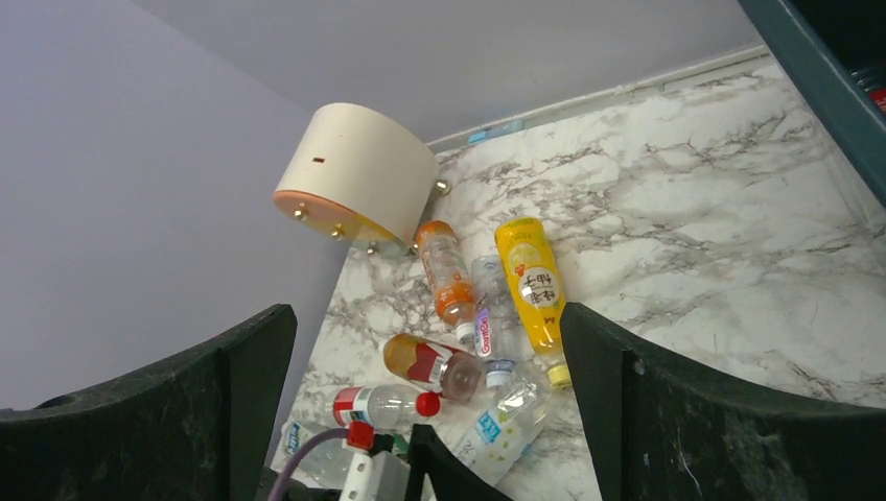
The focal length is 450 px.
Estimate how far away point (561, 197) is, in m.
0.648
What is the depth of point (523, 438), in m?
0.493
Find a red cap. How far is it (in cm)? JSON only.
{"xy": [428, 401], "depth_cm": 60.8}
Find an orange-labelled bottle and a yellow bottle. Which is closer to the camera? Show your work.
Orange-labelled bottle: pixel (450, 286), depth: about 64.2 cm
Yellow bottle: pixel (525, 247), depth: about 57.0 cm
Compare the depths: 57.0 < 64.2
Closer to the camera: yellow bottle
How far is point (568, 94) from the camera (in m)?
0.713
